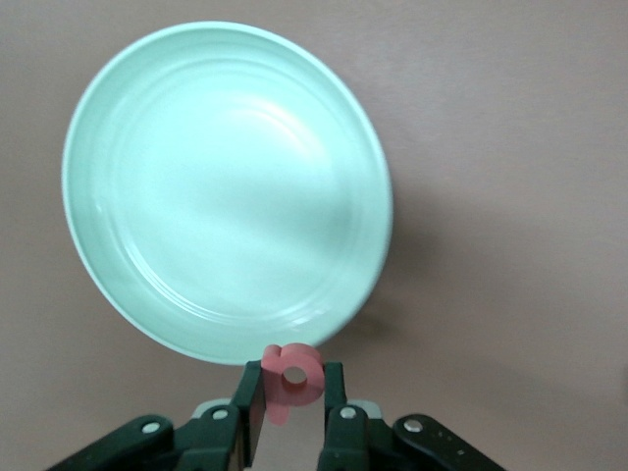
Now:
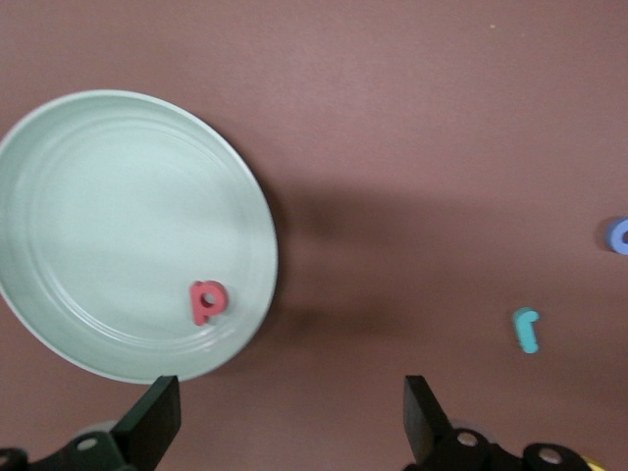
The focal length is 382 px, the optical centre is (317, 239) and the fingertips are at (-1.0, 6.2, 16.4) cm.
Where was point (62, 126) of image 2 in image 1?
[155, 66]
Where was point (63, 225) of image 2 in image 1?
[147, 192]
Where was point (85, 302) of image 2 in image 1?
[167, 277]
